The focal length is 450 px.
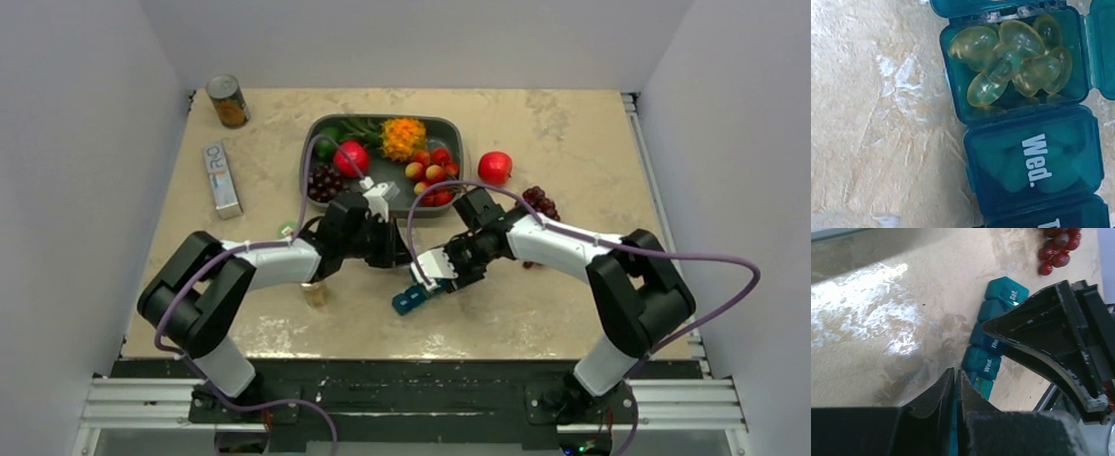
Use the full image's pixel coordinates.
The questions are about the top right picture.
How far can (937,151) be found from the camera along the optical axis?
0.15 m

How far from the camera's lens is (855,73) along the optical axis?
143 mm

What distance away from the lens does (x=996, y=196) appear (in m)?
0.13

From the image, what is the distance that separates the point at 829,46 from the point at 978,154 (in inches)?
2.11

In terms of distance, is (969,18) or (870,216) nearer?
(969,18)

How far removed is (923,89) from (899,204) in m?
0.04

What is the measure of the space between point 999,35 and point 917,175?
55mm

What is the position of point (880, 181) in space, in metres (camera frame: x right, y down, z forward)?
(-0.026, 0.022, 0.150)

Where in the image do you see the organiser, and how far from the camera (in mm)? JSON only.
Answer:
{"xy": [1034, 160], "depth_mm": 127}

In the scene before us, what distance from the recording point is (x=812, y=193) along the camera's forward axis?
0.15 meters

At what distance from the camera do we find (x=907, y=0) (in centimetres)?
14.0

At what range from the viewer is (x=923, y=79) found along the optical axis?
0.14m

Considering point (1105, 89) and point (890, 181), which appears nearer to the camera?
point (1105, 89)

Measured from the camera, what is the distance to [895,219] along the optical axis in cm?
15.3

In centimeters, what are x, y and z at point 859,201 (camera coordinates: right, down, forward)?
(-3.3, 2.9, 15.1)

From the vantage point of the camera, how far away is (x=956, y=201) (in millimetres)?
153

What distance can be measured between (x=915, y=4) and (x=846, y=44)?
0.076 ft

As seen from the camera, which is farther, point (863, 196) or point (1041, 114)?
point (863, 196)
